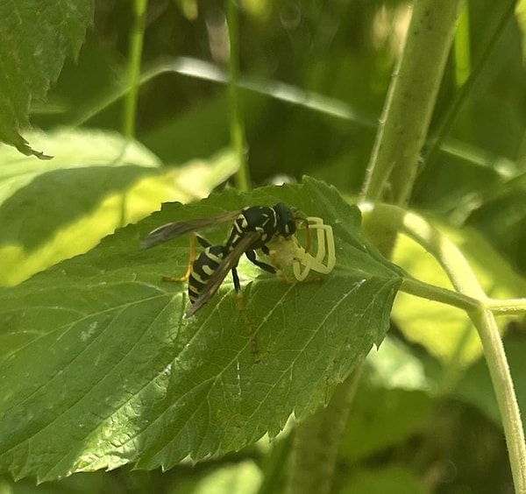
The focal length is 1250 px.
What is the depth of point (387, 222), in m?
0.140
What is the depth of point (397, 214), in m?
0.139
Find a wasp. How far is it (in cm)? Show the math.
Location: (233, 248)
Edges: (142, 248), (302, 213)
Apparent size = √((302 - 142)² + (248 - 213)²) = 164 px
Real size ≈ 1.8 cm
Distance = focal length · real size / apparent size = 1250 · 1.8 / 164 = 13.7 cm
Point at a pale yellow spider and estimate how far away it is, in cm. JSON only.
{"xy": [299, 254], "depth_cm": 13.7}
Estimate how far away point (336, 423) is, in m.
0.151
